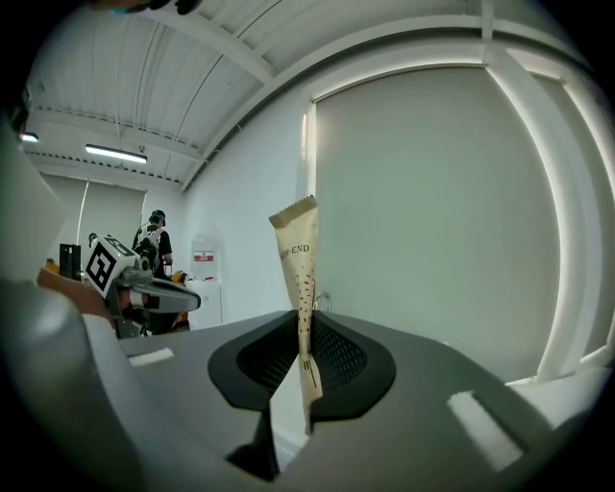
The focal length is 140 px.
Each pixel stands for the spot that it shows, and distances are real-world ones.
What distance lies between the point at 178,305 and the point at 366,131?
115.0 centimetres

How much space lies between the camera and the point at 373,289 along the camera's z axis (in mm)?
689

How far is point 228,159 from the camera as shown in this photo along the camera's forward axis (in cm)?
153.9

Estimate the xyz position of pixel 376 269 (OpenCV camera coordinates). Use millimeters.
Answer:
(347, 140, 693)

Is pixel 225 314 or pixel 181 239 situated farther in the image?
pixel 181 239

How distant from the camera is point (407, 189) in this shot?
62.8cm

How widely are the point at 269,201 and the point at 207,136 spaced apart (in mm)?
2043

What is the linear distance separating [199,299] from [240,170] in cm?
144.5

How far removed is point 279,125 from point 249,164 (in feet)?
1.444

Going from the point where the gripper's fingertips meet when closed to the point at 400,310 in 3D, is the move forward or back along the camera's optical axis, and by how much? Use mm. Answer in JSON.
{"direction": "forward", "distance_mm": 497}

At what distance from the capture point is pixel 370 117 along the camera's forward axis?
743 mm

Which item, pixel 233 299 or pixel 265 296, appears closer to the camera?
pixel 265 296

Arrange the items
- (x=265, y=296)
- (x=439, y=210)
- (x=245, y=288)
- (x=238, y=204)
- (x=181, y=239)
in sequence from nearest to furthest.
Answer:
(x=439, y=210)
(x=265, y=296)
(x=245, y=288)
(x=238, y=204)
(x=181, y=239)

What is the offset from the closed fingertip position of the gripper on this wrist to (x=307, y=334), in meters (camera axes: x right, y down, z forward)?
(0.007, 0.016, -0.010)

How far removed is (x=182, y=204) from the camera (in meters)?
3.149

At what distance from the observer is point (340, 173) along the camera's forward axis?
2.793 feet

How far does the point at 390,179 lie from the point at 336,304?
0.754 metres

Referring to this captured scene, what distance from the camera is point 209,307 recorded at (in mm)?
1200

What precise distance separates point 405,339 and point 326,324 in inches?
1.87

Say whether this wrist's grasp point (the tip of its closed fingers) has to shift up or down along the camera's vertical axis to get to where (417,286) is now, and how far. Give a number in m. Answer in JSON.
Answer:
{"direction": "down", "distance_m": 0.158}

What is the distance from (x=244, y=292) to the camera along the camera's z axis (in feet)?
3.474

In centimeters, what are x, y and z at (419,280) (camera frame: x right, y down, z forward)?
(52.2, 17.9, 57.2)

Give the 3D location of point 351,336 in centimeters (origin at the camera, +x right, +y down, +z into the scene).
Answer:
(2.3, 5.2, 6.9)

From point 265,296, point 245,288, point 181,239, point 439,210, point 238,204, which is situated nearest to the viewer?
point 439,210

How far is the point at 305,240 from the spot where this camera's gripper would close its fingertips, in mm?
55

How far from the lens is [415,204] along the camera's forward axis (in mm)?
606
